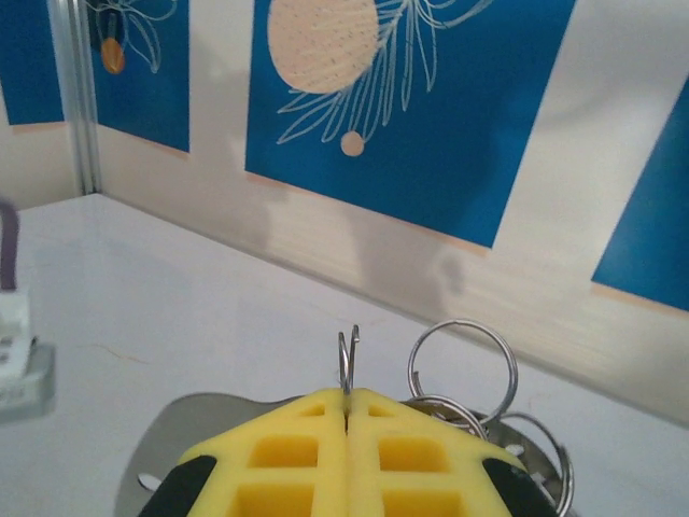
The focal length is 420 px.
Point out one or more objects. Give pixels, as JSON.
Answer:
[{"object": "grey metal plate", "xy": [183, 443]}, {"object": "keyring", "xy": [347, 353]}]

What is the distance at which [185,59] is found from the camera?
27.14 inches

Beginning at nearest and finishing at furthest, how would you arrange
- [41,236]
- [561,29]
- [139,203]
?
[561,29] → [41,236] → [139,203]

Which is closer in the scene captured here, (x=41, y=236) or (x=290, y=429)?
(x=290, y=429)

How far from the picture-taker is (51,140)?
0.805m

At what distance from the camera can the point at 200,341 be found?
50.6 centimetres

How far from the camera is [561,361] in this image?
0.574m

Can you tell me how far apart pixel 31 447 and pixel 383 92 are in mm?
539

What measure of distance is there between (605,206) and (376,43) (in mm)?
347

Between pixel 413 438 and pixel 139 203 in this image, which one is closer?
pixel 413 438

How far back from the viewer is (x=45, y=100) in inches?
30.47

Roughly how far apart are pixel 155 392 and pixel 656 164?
0.584 metres

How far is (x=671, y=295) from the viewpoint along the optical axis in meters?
0.491

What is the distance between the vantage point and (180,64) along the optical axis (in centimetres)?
69.7

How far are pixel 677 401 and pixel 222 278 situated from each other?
62.9cm

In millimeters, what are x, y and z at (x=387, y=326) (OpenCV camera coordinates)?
(62, 95, 591)

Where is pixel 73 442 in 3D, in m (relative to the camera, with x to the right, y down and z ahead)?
(-0.234, 0.160, 0.364)

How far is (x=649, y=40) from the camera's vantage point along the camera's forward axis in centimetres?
42.7
